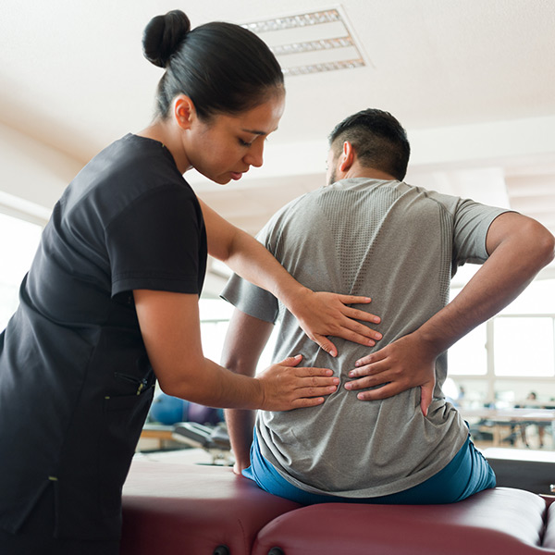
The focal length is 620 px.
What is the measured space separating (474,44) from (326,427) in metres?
3.65

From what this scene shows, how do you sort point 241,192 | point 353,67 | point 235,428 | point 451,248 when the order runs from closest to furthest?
1. point 451,248
2. point 235,428
3. point 353,67
4. point 241,192

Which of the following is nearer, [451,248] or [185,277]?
[185,277]

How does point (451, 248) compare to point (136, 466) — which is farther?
point (136, 466)

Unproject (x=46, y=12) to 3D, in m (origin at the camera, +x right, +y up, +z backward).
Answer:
(-1.45, 1.66, -3.91)

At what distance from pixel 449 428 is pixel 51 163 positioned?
5751 mm

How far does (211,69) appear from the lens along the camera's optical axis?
104 cm

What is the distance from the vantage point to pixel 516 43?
412 cm

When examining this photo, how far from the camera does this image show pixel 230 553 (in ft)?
3.48

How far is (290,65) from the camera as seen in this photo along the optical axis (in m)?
4.52

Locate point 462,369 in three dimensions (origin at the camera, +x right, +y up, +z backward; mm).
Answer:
(3756, -1864, -12609)

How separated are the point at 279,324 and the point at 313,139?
15.4 feet

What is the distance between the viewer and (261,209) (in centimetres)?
830

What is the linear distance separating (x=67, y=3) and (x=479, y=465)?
3662 millimetres

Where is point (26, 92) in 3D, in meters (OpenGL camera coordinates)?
(-2.01, 1.48, -4.98)

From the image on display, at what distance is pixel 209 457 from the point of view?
6.61 metres

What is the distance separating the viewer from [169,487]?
134 centimetres

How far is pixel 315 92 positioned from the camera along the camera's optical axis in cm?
490

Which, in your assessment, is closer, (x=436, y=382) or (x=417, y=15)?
(x=436, y=382)

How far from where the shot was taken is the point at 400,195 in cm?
137

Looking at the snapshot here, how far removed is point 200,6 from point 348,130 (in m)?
2.60

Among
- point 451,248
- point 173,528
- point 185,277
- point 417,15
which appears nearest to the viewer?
point 185,277

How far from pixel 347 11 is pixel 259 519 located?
135 inches
